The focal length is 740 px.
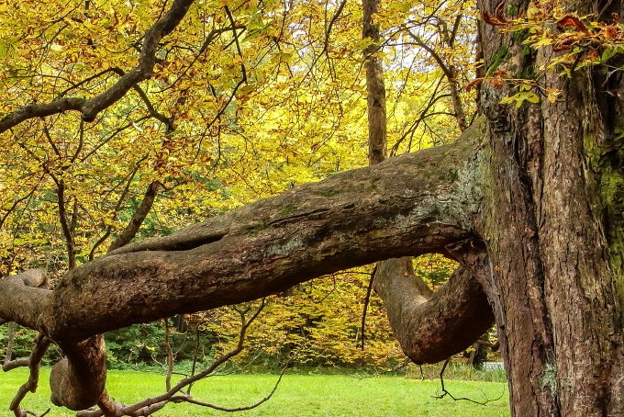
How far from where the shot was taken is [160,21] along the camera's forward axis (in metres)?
4.49

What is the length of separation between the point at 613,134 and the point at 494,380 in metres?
21.8

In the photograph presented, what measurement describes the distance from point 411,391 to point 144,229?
362 inches

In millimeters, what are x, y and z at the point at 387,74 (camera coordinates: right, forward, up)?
(1008, 10680, 1838)

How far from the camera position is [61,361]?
7267 mm

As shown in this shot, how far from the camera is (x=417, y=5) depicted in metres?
9.19

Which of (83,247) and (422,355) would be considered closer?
(422,355)

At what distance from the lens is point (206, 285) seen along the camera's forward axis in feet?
15.5

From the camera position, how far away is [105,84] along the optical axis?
851 cm

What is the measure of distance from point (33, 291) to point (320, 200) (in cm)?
281

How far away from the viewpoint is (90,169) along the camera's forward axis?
9.41 meters

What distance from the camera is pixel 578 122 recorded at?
393 cm

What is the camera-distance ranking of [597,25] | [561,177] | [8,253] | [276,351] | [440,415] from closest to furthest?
[597,25], [561,177], [8,253], [440,415], [276,351]

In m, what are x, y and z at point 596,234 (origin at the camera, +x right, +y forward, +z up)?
(1.36, 3.81, -0.14)

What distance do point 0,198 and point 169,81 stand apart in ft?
10.1

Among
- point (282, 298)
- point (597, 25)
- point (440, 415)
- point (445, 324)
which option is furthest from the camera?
point (440, 415)

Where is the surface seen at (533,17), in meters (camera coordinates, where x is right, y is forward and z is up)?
(0.80, 2.92, 0.69)

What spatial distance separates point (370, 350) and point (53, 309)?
25.0 feet

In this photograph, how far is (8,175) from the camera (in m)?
9.50

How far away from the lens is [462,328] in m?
5.32

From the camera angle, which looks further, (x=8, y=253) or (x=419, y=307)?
(x=8, y=253)

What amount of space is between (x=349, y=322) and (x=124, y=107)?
15.7ft

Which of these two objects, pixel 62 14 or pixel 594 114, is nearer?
pixel 594 114
